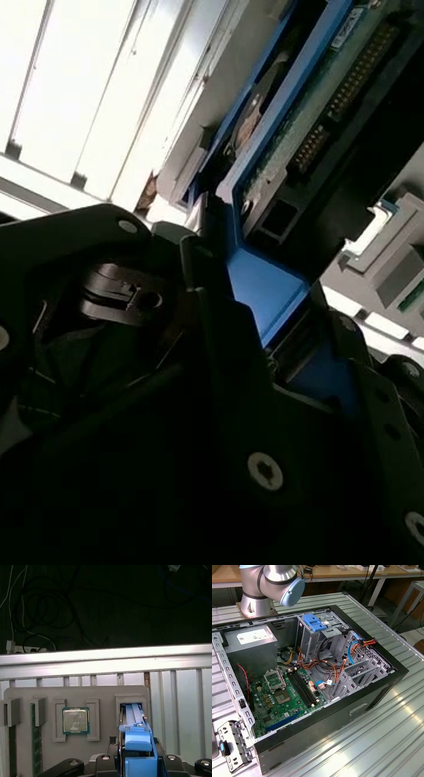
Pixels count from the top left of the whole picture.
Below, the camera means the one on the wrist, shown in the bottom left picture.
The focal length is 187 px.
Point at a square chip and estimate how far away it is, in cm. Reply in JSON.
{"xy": [75, 720], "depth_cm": 25.8}
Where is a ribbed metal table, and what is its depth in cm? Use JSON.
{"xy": [208, 711], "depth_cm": 28.7}
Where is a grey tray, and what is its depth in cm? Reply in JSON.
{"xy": [96, 694], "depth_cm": 27.1}
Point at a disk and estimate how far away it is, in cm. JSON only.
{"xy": [135, 732], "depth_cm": 13.8}
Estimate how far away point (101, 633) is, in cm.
111.2
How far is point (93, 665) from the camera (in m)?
0.279
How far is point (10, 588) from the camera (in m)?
1.104
